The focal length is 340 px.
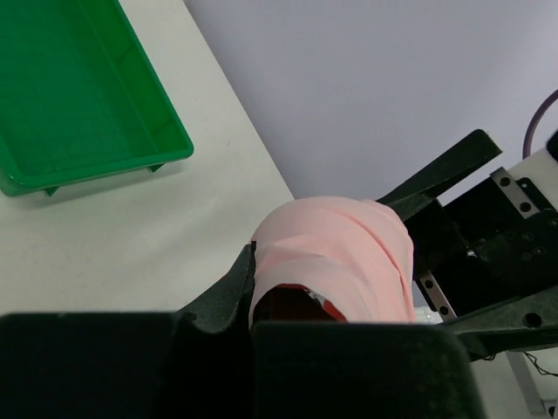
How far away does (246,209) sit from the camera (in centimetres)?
65.1

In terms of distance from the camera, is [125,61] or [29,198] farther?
[125,61]

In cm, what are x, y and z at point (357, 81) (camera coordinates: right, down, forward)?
(16.4, -26.6, 69.5)

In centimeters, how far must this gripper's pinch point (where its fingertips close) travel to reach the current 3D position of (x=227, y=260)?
42.4

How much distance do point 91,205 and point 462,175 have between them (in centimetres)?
40.4

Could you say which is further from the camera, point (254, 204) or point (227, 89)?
point (227, 89)

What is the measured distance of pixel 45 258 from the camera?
359mm

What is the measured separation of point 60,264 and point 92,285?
41 mm

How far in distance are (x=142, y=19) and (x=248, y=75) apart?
25.3 cm

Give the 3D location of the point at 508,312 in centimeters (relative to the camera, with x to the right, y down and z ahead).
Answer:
(12.1, 5.3, 17.7)

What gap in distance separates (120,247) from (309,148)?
492 mm

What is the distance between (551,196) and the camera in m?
0.206

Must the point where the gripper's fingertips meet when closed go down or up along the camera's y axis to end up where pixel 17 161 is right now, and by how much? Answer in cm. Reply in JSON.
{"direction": "up", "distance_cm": 7.4}

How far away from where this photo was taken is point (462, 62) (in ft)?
1.983

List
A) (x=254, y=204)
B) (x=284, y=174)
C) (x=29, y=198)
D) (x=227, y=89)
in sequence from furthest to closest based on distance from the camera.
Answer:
(x=284, y=174)
(x=227, y=89)
(x=254, y=204)
(x=29, y=198)

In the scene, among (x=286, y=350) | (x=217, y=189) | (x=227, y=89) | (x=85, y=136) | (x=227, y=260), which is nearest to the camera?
(x=286, y=350)

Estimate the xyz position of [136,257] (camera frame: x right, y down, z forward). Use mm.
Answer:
(-183, 58, 440)

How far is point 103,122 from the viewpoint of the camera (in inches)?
18.72

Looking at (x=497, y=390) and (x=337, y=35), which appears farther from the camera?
(x=497, y=390)

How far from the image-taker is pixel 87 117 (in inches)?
18.10

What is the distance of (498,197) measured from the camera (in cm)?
22.3

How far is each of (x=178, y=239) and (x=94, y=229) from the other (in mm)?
120

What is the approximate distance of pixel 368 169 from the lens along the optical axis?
0.747 metres

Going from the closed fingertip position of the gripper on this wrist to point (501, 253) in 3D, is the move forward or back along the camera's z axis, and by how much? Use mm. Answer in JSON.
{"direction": "forward", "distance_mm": 60}

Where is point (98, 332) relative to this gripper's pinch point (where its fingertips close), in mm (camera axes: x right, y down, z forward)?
(-11, -6, -117)

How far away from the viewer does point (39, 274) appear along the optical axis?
1.145 ft

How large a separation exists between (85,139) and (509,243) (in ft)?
1.558
